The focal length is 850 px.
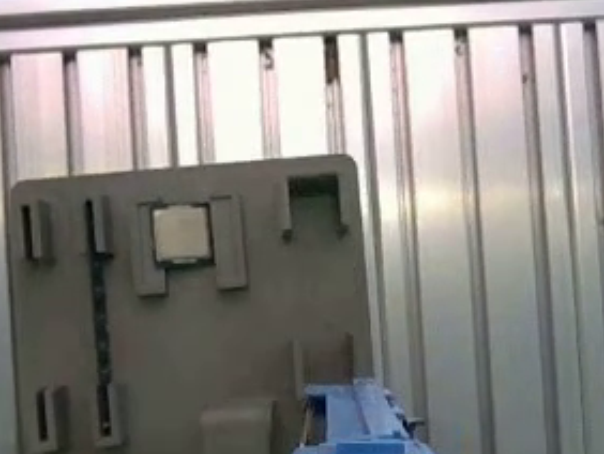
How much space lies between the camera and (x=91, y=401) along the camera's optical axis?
490mm

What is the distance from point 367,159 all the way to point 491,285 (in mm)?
108

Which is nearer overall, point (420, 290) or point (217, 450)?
point (217, 450)

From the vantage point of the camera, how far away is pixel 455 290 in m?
0.517

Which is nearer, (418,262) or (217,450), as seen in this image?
(217,450)

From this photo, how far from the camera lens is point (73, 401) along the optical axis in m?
0.497

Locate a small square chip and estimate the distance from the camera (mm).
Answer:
[180,232], 501 mm

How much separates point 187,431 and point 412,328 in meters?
0.148

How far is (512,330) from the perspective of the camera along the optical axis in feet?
1.686

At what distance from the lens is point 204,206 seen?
20.02 inches

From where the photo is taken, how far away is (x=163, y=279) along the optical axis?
49.8 cm

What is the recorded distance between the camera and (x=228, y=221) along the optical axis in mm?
504

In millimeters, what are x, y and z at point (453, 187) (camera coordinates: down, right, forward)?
(-24, 93, 524)

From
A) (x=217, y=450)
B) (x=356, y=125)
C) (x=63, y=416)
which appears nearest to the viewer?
(x=217, y=450)

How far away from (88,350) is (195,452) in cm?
8.8

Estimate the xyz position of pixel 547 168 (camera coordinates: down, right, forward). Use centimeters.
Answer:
(-3.6, 15.1, 52.6)

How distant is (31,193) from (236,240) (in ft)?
0.417

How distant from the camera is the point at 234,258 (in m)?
0.500

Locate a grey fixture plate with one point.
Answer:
(193, 405)
